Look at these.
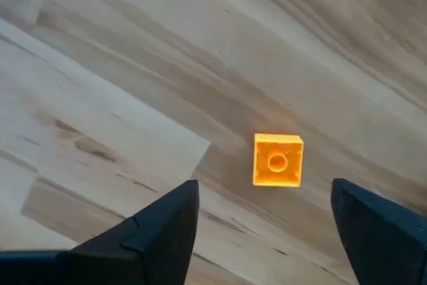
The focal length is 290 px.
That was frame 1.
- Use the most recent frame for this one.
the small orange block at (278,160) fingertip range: 8.5 centimetres
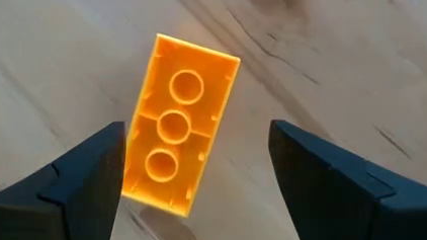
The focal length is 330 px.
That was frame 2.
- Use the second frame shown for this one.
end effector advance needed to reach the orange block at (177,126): 1.2 centimetres
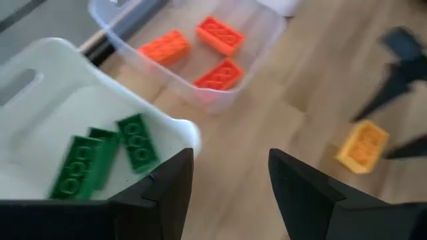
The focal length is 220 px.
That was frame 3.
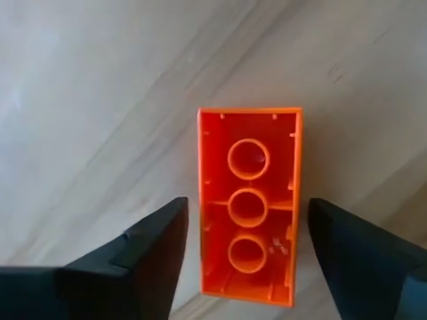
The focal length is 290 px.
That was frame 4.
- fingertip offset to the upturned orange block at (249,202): left: 0.3 centimetres, up: 1.0 centimetres, back: 1.1 centimetres
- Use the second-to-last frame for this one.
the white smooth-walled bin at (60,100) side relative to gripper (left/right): left
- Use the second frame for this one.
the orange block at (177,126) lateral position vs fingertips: left: 0.7 centimetres
